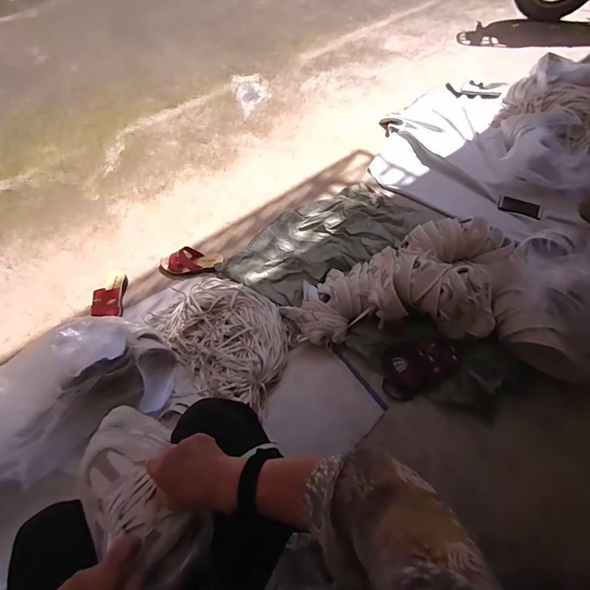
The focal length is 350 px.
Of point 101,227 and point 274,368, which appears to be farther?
point 101,227

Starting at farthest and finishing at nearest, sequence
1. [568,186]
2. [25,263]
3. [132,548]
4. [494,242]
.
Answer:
[568,186], [25,263], [494,242], [132,548]

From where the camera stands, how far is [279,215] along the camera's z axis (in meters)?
1.448

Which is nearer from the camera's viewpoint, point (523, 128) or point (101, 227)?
point (101, 227)

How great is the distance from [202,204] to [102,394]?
890 mm

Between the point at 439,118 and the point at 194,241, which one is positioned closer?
the point at 194,241

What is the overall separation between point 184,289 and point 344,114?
1354mm

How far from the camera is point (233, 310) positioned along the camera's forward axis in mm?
1036

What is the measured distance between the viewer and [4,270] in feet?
4.132

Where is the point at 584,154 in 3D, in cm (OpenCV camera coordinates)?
(130.2, -63.3, 156.0)

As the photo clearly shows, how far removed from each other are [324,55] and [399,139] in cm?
116.4

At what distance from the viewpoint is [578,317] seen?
38.77 inches

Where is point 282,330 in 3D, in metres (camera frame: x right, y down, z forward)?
(-0.038, 0.109, 1.056)

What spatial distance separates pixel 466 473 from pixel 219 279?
0.892m

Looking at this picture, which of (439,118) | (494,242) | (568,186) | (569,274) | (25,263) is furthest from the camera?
(439,118)

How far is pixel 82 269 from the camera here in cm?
127.0

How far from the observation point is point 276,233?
1.351 m

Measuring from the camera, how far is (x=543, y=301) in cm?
89.0

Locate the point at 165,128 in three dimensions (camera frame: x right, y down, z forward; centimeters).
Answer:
(-68.5, -88.0, 184.0)

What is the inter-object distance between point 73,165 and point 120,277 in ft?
2.697

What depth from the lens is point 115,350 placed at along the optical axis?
2.753 feet

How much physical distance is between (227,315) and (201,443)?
2.046 ft

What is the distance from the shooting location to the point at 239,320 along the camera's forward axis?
3.336 ft
